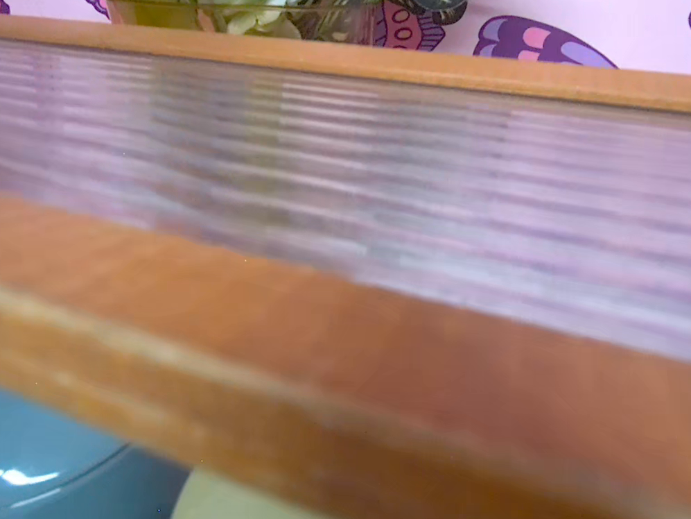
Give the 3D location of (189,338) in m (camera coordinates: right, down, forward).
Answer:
(-0.012, 0.006, 0.035)

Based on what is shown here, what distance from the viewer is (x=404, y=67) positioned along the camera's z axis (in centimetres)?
14.5

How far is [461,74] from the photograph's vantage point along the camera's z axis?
13.8cm

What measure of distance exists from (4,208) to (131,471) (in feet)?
0.291

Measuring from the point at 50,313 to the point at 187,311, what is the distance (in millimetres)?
11

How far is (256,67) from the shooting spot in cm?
15.9

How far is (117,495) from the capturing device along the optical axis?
12.1 centimetres

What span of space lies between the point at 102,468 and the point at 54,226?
87mm

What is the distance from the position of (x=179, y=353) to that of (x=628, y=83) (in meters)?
0.139

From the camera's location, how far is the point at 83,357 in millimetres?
37

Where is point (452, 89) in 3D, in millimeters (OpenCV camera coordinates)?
(31, -46, 138)

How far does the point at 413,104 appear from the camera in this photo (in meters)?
0.123

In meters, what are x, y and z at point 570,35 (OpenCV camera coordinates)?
(0.193, -0.176, 0.401)

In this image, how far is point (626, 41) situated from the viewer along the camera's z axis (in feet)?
1.287

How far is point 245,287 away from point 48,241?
0.071 ft

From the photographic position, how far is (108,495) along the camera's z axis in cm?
11.9

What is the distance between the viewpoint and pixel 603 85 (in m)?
0.127
